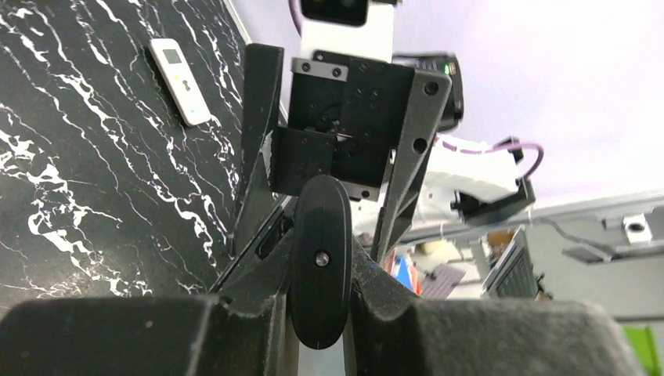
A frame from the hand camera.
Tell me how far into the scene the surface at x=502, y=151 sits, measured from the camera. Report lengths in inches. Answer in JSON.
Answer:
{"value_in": 17.6}
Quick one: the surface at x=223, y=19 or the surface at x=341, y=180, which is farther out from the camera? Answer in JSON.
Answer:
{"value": "surface at x=223, y=19"}
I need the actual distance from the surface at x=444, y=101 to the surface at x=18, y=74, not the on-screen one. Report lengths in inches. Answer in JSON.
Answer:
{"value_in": 16.6}
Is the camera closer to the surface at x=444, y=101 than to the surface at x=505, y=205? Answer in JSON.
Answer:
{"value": true}
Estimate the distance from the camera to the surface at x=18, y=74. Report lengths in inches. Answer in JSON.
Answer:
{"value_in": 13.7}
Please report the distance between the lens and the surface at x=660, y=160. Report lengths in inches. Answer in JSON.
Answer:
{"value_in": 26.9}
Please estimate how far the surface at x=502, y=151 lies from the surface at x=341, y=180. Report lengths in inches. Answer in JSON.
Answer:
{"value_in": 12.3}
